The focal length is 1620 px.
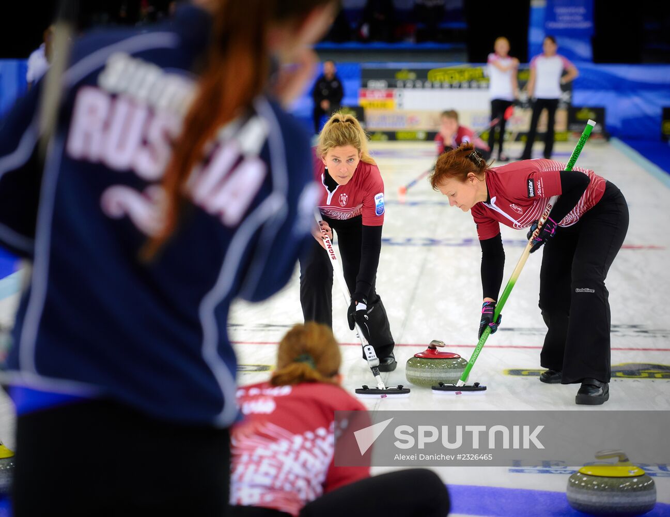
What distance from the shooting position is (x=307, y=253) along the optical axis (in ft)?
7.16

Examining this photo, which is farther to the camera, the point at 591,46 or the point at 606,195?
the point at 591,46

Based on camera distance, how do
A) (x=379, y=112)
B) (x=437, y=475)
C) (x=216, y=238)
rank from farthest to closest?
(x=379, y=112) → (x=437, y=475) → (x=216, y=238)

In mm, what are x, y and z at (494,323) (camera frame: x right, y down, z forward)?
(747, 303, 7602)

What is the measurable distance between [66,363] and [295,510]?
1.85 metres

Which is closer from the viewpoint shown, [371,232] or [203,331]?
[203,331]

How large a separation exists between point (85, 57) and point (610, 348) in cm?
614

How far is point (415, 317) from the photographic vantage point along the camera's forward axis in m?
10.0

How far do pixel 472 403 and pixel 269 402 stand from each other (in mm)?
3752

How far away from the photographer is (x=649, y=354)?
8609 millimetres

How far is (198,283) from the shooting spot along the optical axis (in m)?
1.83

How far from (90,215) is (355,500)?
1.87 metres

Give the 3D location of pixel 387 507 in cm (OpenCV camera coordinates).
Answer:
(11, 54, 352)

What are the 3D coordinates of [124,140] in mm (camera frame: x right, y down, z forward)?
(-232, -130, 1791)

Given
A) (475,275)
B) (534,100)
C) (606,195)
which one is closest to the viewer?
(606,195)

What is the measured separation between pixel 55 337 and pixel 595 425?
517 cm

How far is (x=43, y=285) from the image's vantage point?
1.81 metres

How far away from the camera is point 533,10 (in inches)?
1266

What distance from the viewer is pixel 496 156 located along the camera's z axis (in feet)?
75.4

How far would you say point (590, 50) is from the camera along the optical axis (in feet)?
103

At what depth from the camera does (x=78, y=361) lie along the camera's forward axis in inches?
71.7

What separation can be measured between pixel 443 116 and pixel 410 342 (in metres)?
7.45

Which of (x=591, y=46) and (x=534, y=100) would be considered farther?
(x=591, y=46)
